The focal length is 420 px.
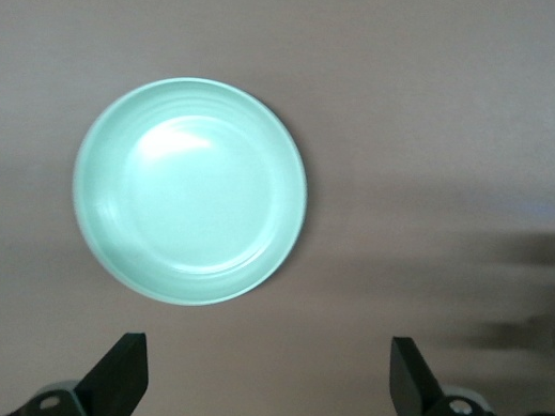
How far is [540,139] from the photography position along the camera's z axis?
1.221 ft

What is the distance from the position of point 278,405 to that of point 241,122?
281mm

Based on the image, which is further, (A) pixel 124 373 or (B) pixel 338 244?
(B) pixel 338 244

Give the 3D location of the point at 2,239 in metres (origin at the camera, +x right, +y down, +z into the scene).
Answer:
(-0.259, 0.029, 0.400)

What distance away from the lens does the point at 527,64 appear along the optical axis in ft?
1.189

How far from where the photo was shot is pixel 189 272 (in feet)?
1.272

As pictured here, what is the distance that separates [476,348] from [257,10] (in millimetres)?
383

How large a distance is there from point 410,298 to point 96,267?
0.303 meters

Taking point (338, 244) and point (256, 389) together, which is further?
point (256, 389)

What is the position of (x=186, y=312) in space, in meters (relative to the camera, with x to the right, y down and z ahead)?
(-0.088, 0.101, 0.406)

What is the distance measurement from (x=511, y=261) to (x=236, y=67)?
0.317 meters

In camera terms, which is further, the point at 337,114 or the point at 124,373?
the point at 337,114

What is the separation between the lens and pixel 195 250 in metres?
0.387

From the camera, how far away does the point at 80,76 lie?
37.5 centimetres

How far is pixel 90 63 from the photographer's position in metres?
0.373

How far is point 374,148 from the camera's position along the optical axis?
0.377 meters

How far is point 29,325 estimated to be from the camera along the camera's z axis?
0.413 m

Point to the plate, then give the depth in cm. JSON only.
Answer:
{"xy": [188, 189], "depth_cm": 38.0}
